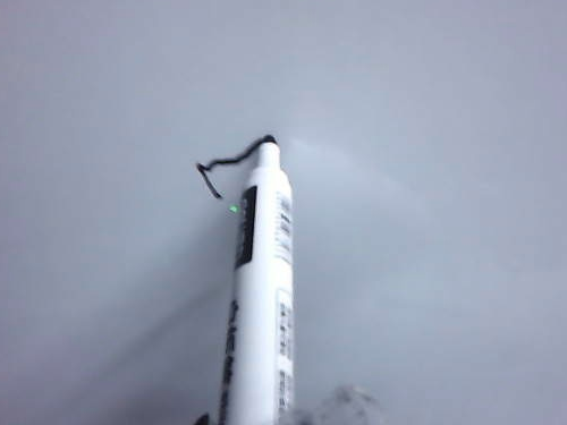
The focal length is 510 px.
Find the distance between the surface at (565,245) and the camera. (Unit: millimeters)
The surface at (565,245) sits about 146 millimeters away.
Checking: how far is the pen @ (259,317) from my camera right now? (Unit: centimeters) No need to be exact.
Somewhere near 12 centimeters.
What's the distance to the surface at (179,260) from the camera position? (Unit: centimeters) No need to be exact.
I'd estimate 20 centimeters.
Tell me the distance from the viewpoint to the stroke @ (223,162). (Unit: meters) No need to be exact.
About 0.18 meters from the camera.
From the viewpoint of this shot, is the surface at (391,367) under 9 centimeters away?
no
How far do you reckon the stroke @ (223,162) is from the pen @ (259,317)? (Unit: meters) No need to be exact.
Best guess: 0.08 meters.
